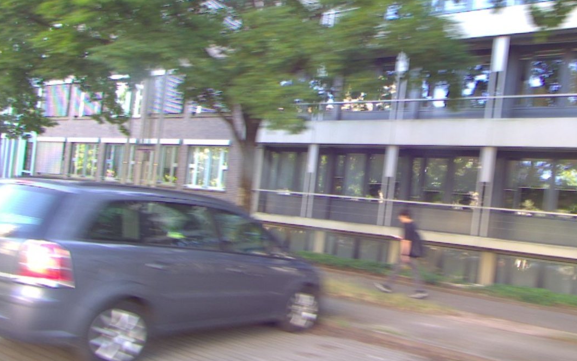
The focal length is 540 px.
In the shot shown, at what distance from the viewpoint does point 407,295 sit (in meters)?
10.9

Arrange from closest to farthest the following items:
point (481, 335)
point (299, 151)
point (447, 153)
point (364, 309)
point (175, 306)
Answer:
point (175, 306)
point (481, 335)
point (364, 309)
point (447, 153)
point (299, 151)

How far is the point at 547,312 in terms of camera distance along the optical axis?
10278mm

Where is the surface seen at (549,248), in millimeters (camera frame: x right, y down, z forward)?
(7884, 1927, 15182)

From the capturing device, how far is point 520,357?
6050 millimetres

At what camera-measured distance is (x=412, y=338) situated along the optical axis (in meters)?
6.78

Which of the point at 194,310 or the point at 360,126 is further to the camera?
the point at 360,126

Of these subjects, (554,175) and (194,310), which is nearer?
(194,310)

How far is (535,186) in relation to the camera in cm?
1709

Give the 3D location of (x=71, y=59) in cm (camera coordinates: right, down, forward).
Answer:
(-390, -209, 1109)

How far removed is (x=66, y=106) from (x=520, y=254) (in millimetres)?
30527

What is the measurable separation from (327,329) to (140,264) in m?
3.16

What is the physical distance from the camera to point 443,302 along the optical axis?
10338 mm

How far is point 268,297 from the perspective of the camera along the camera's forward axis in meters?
6.47

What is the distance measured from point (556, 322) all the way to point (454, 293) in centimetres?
328

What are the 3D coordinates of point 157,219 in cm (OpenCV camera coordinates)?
(-150, 45, 664)

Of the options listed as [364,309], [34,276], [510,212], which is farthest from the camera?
[510,212]

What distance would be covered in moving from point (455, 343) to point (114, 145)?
98.2ft

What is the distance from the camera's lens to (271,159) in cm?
2542

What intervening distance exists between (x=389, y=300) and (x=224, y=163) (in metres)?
18.7

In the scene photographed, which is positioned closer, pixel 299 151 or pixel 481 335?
pixel 481 335

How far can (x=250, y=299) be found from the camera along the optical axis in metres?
6.20

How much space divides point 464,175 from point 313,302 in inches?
521
